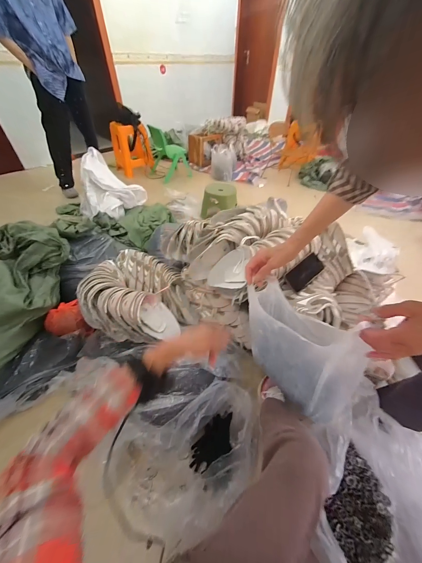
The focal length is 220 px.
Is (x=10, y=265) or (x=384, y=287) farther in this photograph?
(x=10, y=265)

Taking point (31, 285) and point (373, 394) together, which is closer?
point (373, 394)

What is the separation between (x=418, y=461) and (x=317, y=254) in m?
0.607

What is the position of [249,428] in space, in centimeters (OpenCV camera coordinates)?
(11.5, 44.0, 65.7)

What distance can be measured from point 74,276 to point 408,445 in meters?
1.394

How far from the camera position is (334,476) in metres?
0.453

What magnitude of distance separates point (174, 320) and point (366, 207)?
7.410 ft

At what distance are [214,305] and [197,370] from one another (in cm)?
25.8

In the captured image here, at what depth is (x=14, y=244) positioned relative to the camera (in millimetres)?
1098

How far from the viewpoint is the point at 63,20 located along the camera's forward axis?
1715mm

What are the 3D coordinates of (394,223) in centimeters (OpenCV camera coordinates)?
(164.6, -52.1, 196.3)

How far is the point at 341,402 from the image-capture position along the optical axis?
0.519m

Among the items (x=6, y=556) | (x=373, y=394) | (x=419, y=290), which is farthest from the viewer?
(x=419, y=290)

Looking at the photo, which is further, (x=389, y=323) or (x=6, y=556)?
(x=389, y=323)

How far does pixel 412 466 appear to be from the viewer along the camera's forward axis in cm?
48.7

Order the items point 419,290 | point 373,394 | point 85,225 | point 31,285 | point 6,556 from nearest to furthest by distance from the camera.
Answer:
1. point 6,556
2. point 373,394
3. point 31,285
4. point 85,225
5. point 419,290

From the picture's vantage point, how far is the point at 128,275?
3.359 ft

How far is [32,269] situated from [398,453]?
1.455 meters

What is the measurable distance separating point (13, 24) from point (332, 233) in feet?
8.268

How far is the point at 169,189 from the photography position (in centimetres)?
215.4

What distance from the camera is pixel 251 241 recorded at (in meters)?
0.862

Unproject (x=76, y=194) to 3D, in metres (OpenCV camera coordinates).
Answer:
(-1.295, -0.835, 2.103)

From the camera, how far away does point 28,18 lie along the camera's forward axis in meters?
1.530
